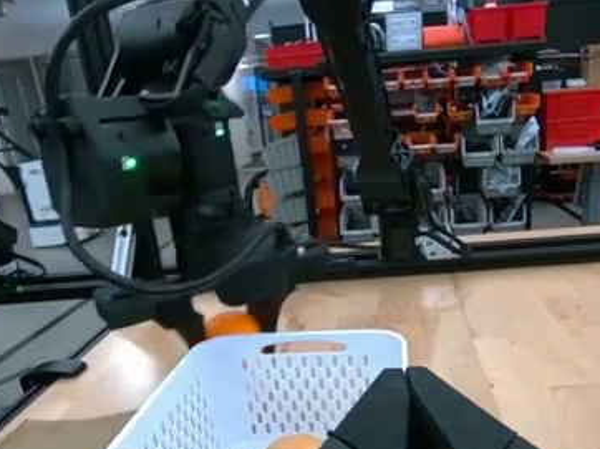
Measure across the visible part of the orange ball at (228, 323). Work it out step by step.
Physical size ≈ 3.9 cm
Endpoints: (207, 326), (256, 321)
Size in the image = sqrt((256 - 207)^2 + (326 - 321)^2) = 49 px
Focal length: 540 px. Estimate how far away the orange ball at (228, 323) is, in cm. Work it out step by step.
Depth = focal length * physical size / size in the image = 540 * 3.9 / 49 = 43.0 cm
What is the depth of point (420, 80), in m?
1.96
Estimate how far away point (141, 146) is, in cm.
32.4
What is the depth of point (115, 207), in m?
0.32
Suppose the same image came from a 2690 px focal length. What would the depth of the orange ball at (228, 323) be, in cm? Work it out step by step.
Depth = focal length * physical size / size in the image = 2690 * 3.9 / 49 = 214.1 cm
